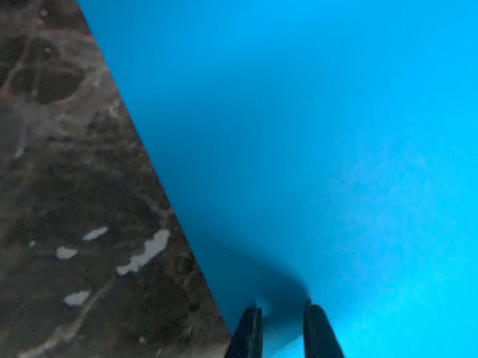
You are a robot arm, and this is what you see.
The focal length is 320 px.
1. What offset, measured in the gripper's frame, separates the fingertips from the blue paper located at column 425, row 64?
3.8 cm right, 6.8 cm up, 1.8 cm forward.
